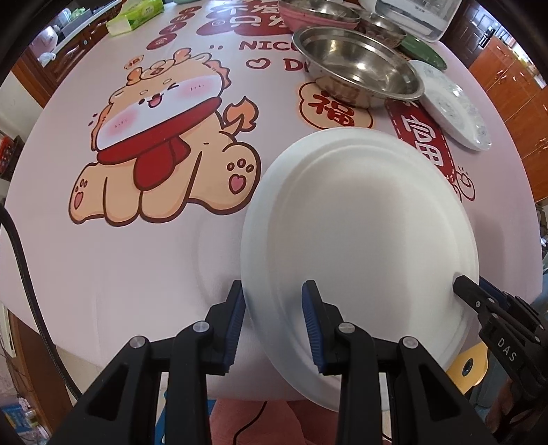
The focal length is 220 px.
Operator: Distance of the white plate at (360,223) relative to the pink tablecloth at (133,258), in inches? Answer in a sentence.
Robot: The direct distance between the pink tablecloth at (133,258) and the white plate at (360,223) works out to 7.1 inches.
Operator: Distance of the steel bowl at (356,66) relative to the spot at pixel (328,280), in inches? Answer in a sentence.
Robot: The direct distance between the spot at pixel (328,280) and the steel bowl at (356,66) works out to 10.7 inches.
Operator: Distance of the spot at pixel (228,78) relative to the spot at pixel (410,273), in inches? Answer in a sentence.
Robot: The direct distance between the spot at pixel (410,273) and the spot at pixel (228,78) works out to 10.5 inches.
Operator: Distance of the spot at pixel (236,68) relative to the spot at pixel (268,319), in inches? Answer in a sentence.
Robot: The direct distance between the spot at pixel (268,319) and the spot at pixel (236,68) works out to 10.3 inches.
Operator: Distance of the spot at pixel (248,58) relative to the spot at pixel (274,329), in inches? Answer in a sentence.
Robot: The direct distance between the spot at pixel (274,329) and the spot at pixel (248,58) works out to 11.5 inches.
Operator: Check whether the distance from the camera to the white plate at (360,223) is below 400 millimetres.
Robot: Yes.
